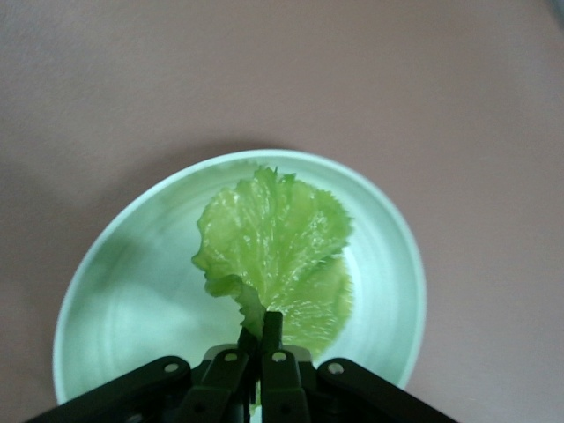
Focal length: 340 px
Which is the closer of the two, the lettuce near (274,248) or point (523,23)? Format: JSON
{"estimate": "lettuce near (274,248)"}
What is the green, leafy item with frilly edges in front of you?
A lettuce leaf
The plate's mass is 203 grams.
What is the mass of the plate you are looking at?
The plate's mass is 203 grams.
Calculate the distance from the lettuce near (274,248) to point (474,361). I need it in cm. Format: JSON
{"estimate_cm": 21.7}
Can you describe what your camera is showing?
A green lettuce leaf is on a pale round plate on a plain brownish surface, with the black gripper's fingers at the bottom of the view.
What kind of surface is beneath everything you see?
A plain brownish-grey surface
